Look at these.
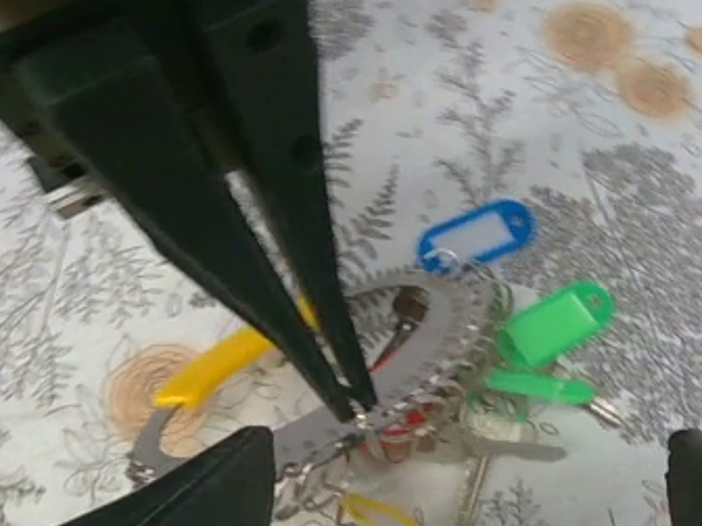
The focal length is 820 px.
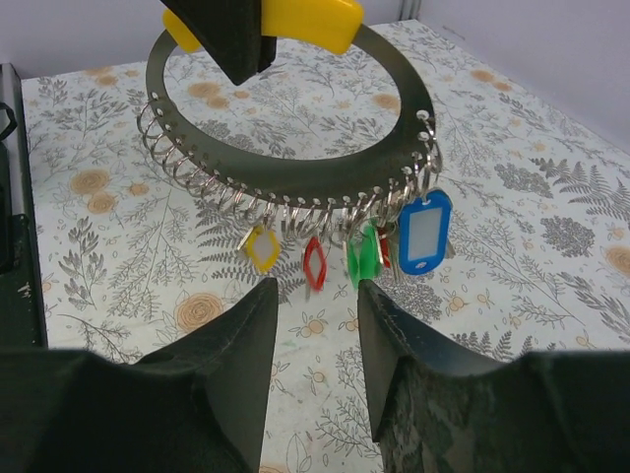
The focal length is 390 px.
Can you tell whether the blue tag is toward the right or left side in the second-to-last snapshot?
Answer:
right
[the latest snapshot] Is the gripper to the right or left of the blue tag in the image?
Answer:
left
